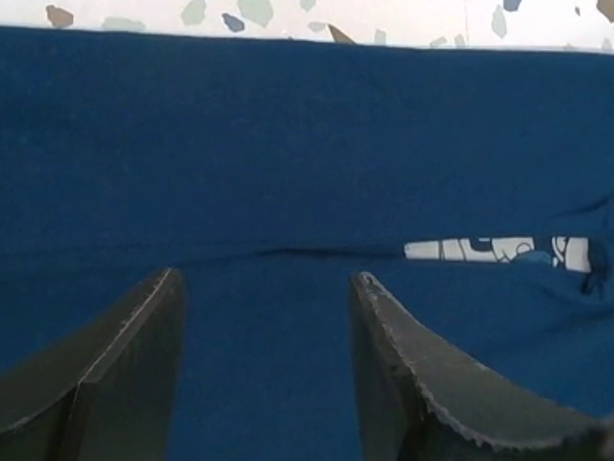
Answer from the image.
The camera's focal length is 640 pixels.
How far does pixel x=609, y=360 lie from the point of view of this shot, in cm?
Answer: About 37.1 centimeters.
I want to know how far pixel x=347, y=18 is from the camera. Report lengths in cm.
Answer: About 29.7 centimeters.
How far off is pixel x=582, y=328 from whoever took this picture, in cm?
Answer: About 35.7 centimeters.
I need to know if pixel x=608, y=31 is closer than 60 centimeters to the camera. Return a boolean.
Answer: True
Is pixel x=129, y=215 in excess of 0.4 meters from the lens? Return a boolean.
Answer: False
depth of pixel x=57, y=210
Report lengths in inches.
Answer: About 9.8 inches.
